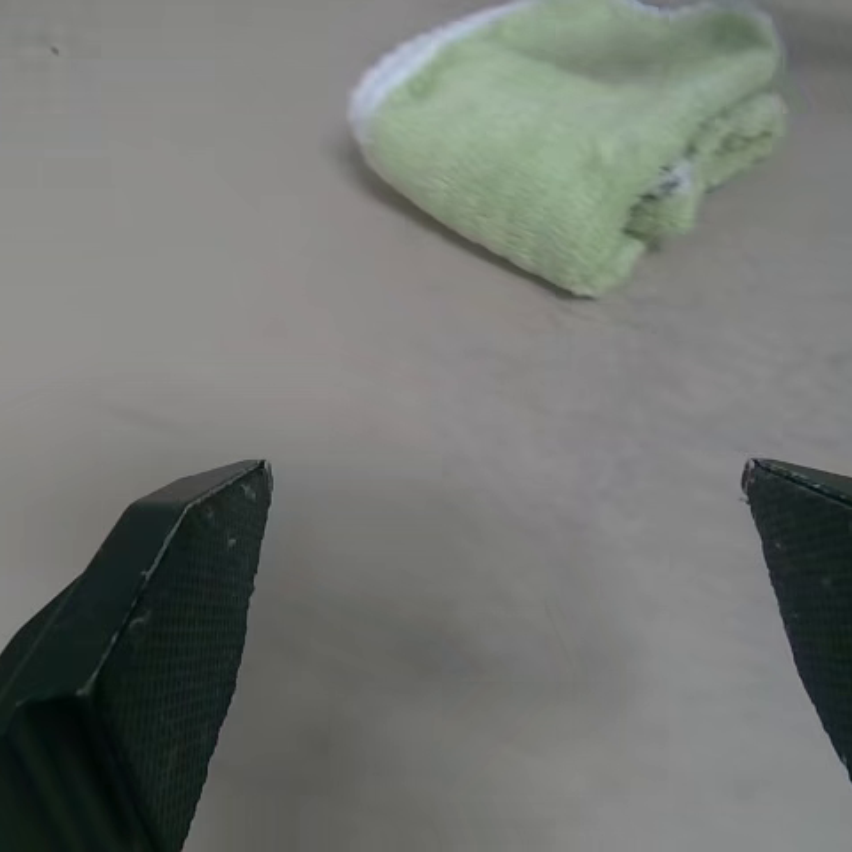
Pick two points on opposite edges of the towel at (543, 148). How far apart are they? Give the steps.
True size: about 16.1 cm
Endpoints: (361, 148), (773, 148)
Apparent size = 773 - 361 = 412 px
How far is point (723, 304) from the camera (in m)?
0.234
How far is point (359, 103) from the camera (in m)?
0.248
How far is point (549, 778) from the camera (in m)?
0.130
